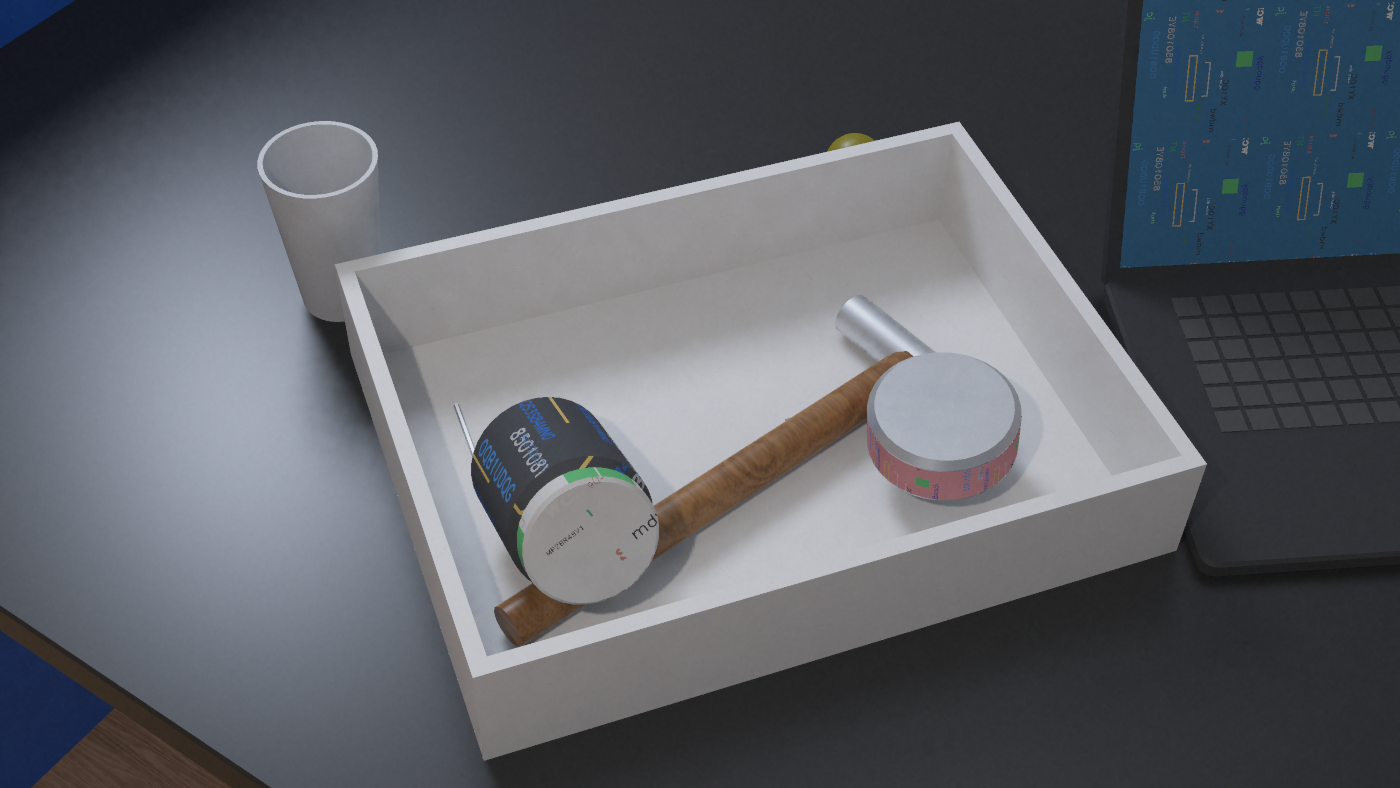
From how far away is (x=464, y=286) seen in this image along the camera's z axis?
1.074 m

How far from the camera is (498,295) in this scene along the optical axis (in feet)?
3.574

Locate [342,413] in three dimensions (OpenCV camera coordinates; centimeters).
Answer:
(-21.1, 1.2, 106.1)

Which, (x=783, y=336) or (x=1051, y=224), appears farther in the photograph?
(x=1051, y=224)

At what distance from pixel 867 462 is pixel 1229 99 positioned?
316 millimetres

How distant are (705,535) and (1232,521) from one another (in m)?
0.294

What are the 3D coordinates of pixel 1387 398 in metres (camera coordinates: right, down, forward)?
(0.409, 0.003, 1.069)

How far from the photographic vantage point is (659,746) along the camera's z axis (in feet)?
2.997

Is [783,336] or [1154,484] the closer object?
[1154,484]

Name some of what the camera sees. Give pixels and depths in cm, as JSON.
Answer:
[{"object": "can", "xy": [943, 426], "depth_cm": 98.3}, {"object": "cup", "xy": [323, 217], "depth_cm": 103.7}]

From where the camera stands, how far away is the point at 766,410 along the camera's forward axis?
1065 millimetres

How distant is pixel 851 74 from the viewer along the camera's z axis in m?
1.289

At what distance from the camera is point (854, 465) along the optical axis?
3.405 ft

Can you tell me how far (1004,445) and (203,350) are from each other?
48.5 centimetres

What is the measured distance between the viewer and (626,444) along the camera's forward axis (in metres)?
1.045

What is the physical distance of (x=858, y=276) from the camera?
1.144 m

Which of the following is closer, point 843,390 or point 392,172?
point 843,390

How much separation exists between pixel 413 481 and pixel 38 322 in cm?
32.6
